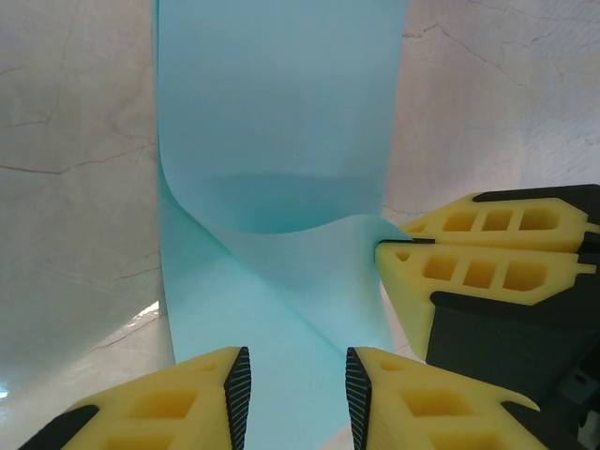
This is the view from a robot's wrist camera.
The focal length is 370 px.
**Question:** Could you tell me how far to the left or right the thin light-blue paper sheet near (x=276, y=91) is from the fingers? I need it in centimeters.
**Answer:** left by 0.7 centimeters

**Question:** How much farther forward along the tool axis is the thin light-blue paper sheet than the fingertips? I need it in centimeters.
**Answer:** 5.8 centimeters

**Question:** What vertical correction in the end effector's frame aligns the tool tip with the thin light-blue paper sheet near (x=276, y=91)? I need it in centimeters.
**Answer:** up by 5.9 centimeters

